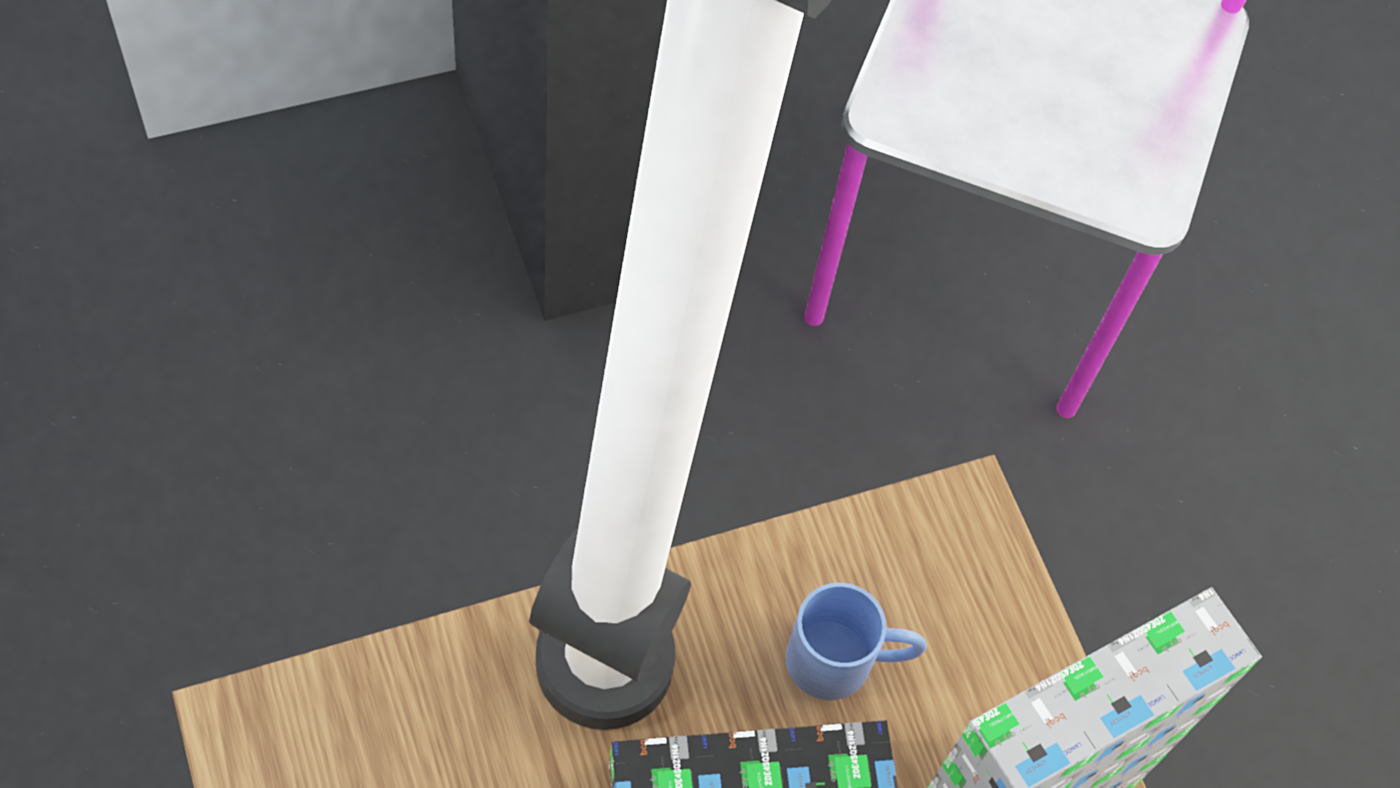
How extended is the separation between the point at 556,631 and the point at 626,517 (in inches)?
6.91

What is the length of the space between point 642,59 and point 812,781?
1072mm

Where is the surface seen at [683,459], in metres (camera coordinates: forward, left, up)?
(1.183, 0.010, -0.041)

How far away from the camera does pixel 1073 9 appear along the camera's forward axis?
2438 millimetres

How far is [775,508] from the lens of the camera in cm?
258.4

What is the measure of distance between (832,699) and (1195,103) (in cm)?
119.0

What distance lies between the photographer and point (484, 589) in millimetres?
2496

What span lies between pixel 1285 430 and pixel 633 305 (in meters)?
1.865

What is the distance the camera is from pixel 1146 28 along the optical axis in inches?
95.79

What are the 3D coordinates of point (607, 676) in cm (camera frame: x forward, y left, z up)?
(142.7, 6.9, -21.2)

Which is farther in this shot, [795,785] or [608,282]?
[608,282]

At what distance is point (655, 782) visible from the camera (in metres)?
1.401

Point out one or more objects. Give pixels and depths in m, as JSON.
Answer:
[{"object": "mug", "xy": [842, 638], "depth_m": 1.519}]

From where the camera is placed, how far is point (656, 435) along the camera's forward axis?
1.141 m

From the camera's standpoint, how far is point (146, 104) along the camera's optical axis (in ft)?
8.899

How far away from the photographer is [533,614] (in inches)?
53.56

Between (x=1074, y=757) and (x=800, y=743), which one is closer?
(x=1074, y=757)

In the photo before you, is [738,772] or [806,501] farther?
[806,501]
